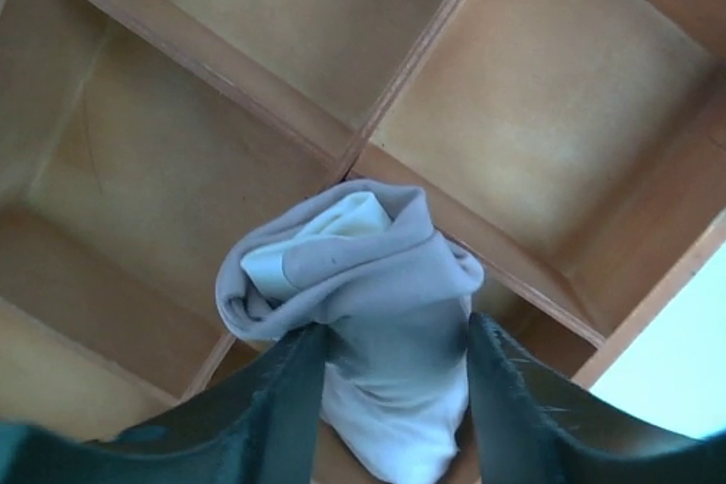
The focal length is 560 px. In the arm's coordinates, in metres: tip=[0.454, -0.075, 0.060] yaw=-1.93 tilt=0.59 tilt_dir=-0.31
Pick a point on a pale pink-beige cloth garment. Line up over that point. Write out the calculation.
Pale pink-beige cloth garment: pixel (357, 260)
Where the gripper would land: (394, 323)
Error right in the image ≈ -0.007 m
Error up in the image ≈ 0.024 m
Image right, in the arm's axes = (cos(yaw), sin(yaw)) = (cos(-1.93), sin(-1.93)) = (-0.352, -0.936)
Image up, in the arm's axes = (-sin(yaw), cos(yaw)) = (0.936, -0.352)
Move = error right × image right + error up × image up = -0.007 × (-0.352, -0.936) + 0.024 × (0.936, -0.352) = (0.025, -0.002) m
New position = tip + move = (0.454, -0.075) + (0.025, -0.002) = (0.479, -0.077) m
Length of the move = √(0.025² + (-0.002)²) = 0.025 m
Lined up before moving (within 0.02 m)? 0.025 ≥ 0.02, so no
